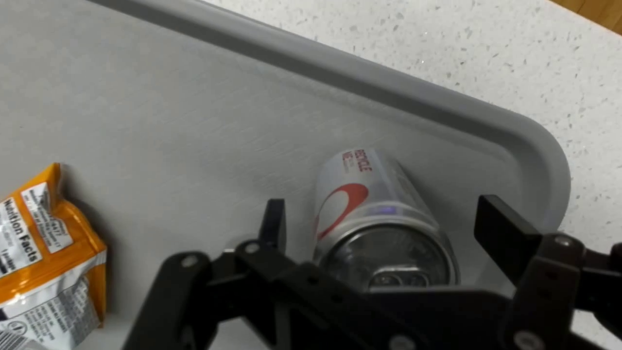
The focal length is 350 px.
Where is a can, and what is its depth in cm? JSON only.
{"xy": [383, 247], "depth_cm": 12.9}
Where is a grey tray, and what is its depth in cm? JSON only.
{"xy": [195, 115], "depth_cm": 21.9}
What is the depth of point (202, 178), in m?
0.23
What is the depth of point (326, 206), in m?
0.16
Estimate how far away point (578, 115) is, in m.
0.22
